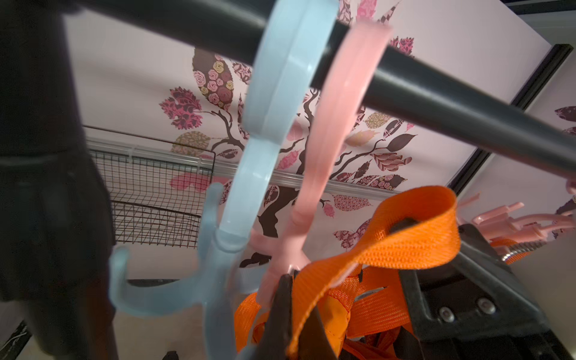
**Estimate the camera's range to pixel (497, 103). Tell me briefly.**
Approximately 6.9 cm.

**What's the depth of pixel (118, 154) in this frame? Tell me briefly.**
Maybe 43.0 cm.

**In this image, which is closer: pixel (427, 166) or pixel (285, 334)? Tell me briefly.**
Should be pixel (285, 334).

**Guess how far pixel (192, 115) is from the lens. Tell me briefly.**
It's roughly 43.5 cm from the lens.

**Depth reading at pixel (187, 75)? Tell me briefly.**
About 39.5 cm.

